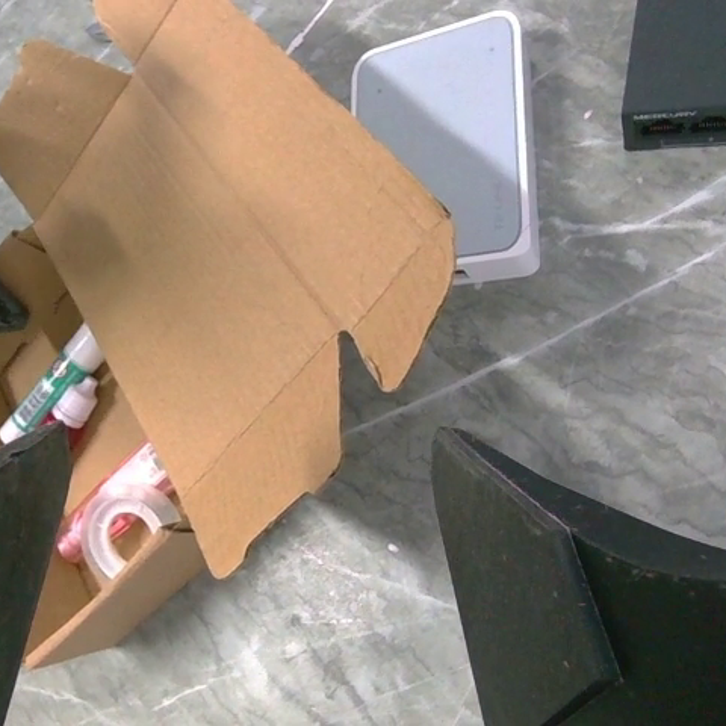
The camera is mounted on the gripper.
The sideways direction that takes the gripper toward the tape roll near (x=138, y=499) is left.
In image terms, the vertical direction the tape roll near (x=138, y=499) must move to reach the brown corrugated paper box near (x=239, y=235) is up.
